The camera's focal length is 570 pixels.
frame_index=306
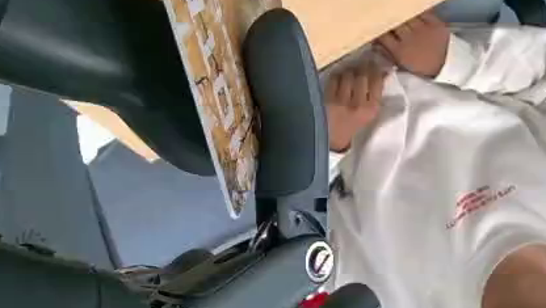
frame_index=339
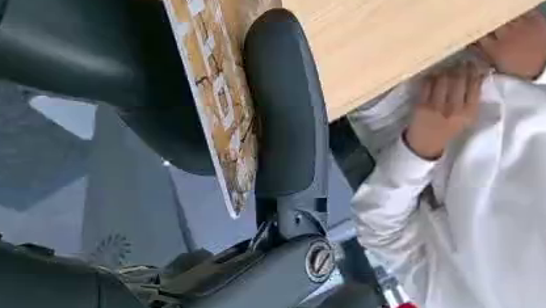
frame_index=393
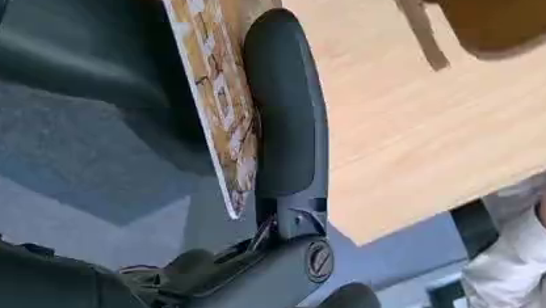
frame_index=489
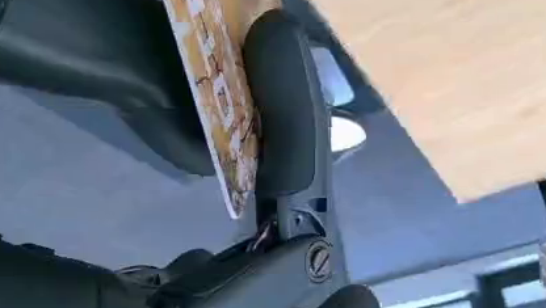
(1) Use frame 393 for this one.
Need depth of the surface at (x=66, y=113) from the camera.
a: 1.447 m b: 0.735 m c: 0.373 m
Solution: a
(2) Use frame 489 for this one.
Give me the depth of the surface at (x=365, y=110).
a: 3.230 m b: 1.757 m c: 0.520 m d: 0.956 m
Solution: b
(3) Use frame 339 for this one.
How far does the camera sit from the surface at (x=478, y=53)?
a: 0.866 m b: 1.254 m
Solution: a
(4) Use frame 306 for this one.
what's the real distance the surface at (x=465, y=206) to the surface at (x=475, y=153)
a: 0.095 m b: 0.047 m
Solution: a
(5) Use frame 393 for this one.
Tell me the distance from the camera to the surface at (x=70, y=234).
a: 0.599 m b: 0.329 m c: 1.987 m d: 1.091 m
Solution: c
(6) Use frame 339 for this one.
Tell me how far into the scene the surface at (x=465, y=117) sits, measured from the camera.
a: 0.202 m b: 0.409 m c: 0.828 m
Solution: c
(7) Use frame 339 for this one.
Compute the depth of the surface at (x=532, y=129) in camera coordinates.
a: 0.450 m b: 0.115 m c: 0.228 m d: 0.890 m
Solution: d
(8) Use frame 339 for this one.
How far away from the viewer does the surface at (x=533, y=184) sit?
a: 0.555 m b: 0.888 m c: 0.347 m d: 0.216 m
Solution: b
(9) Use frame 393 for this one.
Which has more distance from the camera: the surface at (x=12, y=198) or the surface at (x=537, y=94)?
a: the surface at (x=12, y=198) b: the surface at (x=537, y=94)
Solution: a
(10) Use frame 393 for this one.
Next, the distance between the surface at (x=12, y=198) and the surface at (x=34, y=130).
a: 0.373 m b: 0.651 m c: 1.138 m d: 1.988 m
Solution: a
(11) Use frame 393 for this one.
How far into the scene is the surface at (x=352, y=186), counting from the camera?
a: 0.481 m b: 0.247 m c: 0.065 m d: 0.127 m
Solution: a
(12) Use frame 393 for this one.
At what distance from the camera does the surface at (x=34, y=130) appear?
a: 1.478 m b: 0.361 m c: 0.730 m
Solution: a
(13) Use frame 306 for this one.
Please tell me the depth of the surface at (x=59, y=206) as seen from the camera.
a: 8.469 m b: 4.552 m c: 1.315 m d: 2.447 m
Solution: c
